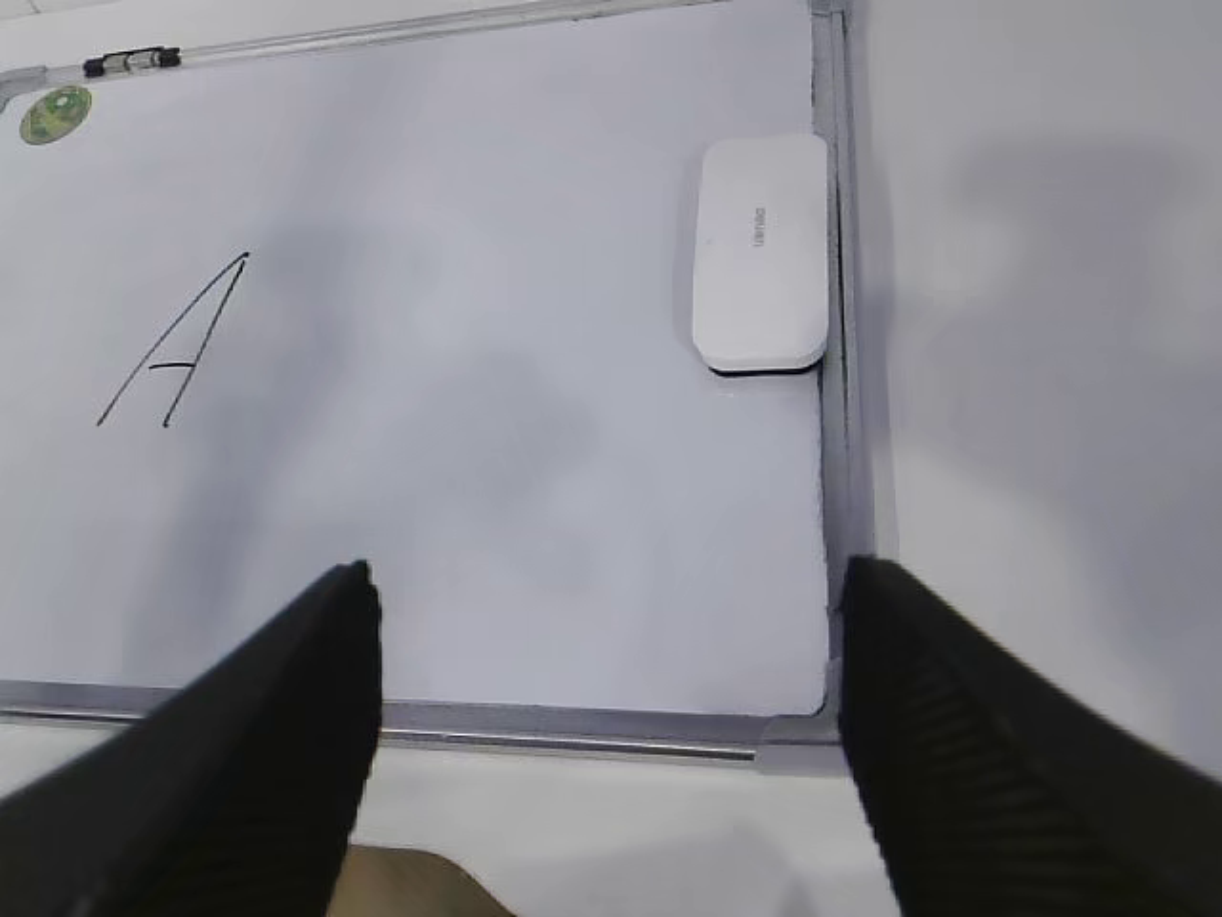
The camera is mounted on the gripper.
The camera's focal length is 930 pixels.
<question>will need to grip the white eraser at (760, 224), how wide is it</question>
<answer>6.0 cm.</answer>
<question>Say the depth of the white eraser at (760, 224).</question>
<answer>44.3 cm.</answer>
